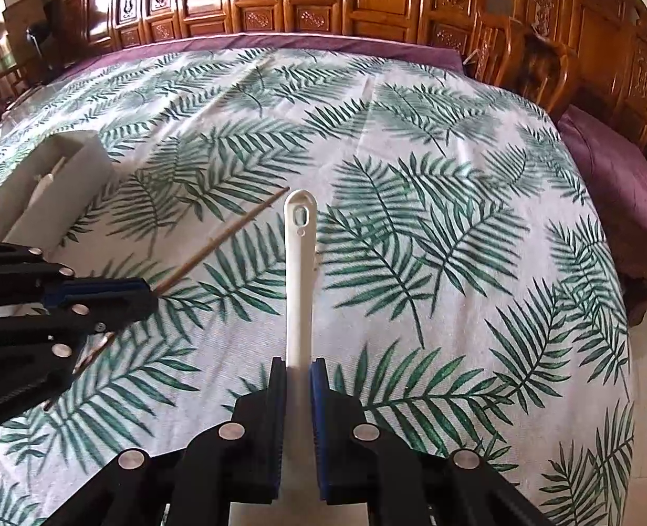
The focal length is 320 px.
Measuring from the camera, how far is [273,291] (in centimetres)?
20.9

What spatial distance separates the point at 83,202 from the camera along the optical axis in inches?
10.07

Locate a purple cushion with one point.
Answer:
(625, 177)

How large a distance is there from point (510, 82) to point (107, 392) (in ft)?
2.475

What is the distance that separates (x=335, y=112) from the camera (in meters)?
0.351

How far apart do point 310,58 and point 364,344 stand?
491mm

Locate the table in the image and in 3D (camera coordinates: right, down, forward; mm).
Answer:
[457, 171], at (133, -92, 293)

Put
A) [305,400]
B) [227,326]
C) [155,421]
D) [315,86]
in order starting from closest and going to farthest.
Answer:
[305,400] < [155,421] < [227,326] < [315,86]

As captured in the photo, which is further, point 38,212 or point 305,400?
point 38,212

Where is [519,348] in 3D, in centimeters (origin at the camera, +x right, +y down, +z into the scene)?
(13.4, 5.4, 18.5)

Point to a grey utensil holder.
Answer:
(42,187)

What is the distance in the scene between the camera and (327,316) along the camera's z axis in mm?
199

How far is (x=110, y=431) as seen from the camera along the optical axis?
146 mm

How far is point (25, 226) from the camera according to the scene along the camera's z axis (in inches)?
7.38

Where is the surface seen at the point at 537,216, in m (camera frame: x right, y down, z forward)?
(0.210, -0.050, 0.265)

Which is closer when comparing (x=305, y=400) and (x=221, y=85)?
(x=305, y=400)

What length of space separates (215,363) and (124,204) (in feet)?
0.616

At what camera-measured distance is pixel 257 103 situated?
365 mm

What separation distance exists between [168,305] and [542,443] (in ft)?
0.876

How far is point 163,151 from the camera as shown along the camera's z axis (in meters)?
0.307

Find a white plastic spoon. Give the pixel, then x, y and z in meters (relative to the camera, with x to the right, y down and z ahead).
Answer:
(300, 271), at (-0.010, 0.004, 0.142)
